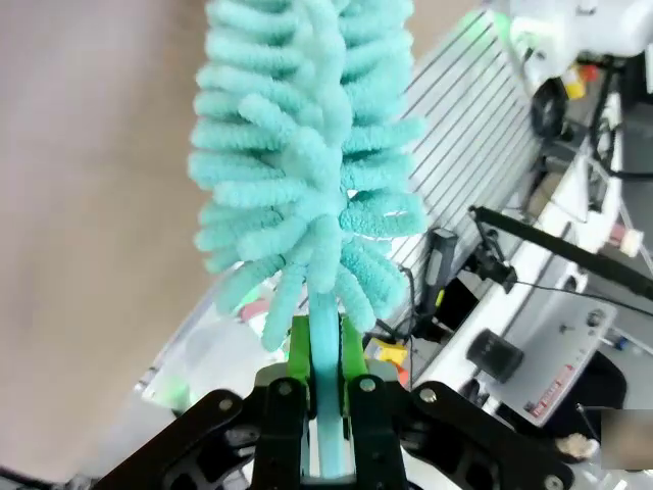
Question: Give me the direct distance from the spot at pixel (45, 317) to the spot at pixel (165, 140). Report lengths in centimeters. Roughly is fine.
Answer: About 17 cm.

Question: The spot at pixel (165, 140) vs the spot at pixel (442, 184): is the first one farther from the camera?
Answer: No.

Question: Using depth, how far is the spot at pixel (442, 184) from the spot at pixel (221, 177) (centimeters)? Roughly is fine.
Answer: About 58 cm.

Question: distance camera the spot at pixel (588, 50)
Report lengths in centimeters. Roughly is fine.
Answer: About 48 cm.

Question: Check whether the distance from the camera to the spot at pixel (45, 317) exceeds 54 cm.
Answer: No.

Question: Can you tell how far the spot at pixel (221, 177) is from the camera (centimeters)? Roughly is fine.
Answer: About 10 cm.

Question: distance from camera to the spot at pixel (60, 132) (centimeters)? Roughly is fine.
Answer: About 19 cm.

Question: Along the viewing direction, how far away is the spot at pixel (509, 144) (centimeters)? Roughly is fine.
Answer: About 69 cm.

